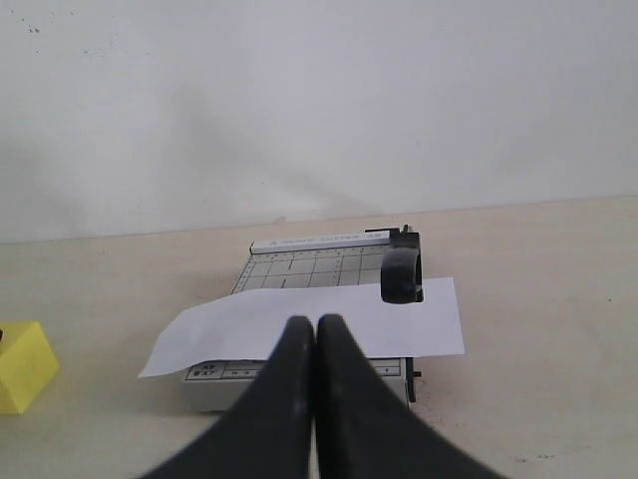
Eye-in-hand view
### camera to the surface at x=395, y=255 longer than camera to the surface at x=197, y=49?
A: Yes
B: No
B: No

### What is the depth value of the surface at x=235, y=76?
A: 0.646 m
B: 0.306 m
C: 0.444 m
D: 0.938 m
A: 0.646 m

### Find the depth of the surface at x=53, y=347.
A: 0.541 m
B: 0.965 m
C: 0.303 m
A: 0.541 m

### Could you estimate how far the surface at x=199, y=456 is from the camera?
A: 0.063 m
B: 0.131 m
A: 0.063 m

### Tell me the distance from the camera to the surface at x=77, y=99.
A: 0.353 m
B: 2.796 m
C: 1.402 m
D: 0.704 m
D: 0.704 m

